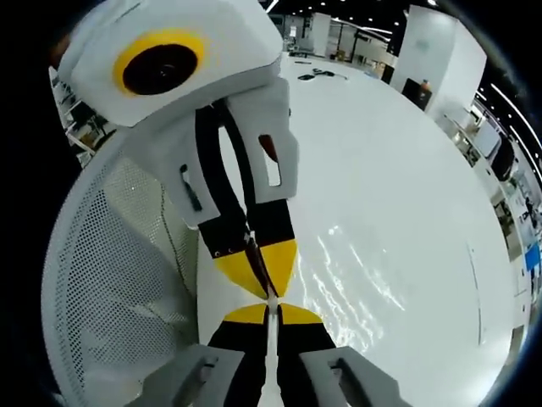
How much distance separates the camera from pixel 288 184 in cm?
9.2

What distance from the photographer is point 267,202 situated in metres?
0.10

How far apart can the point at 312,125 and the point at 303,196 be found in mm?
223

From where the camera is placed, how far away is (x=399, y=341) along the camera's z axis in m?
0.15

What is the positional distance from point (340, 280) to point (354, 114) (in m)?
0.49

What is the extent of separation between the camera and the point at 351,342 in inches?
6.43

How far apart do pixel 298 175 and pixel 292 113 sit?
0.757ft

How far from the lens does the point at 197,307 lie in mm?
180

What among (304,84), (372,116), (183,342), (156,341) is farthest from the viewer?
(304,84)

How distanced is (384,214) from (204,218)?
28.0 centimetres

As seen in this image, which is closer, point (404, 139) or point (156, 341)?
point (156, 341)

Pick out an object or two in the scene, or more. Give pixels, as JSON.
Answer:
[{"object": "clear plastic zip bag", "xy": [355, 271]}]

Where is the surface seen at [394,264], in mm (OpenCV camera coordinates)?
(183, 71, 214)

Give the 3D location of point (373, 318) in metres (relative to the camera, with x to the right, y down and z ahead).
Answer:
(0.133, 0.132, 0.177)

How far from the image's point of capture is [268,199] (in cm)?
9.4

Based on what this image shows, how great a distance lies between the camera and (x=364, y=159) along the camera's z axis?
325 mm

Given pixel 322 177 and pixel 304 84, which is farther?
pixel 304 84

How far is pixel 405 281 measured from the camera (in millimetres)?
201
